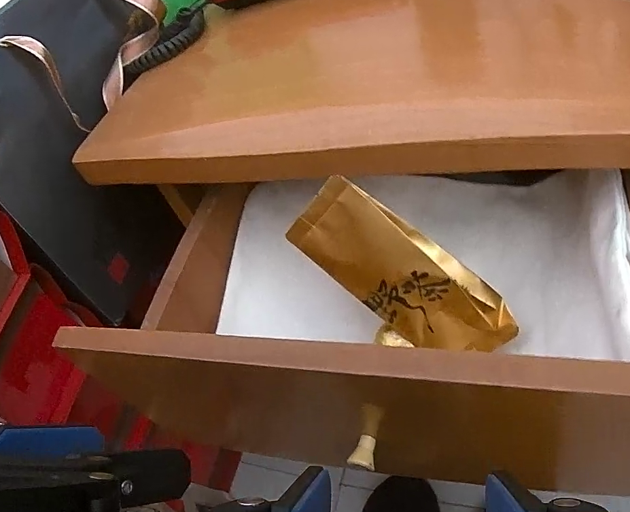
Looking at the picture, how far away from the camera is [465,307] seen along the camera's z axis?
0.286 m

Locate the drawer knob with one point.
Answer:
(365,445)

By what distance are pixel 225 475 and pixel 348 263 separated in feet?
1.552

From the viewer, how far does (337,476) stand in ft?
1.932

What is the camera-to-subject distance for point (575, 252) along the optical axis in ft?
0.989

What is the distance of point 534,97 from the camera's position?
0.226 meters

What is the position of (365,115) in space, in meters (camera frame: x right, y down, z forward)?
(0.024, -0.073, 0.254)

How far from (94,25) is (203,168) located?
216 millimetres

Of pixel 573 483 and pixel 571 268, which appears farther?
pixel 571 268

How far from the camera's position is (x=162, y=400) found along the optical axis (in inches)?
11.83

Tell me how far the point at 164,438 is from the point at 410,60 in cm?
47.2

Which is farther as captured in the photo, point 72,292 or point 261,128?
point 72,292

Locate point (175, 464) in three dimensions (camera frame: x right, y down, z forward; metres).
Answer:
(-0.055, 0.075, 0.174)

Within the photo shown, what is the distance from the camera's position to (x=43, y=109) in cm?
34.8

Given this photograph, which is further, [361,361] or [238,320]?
[238,320]

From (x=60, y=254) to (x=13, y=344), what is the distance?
8.5 cm

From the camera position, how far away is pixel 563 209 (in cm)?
33.3

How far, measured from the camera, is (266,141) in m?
0.273
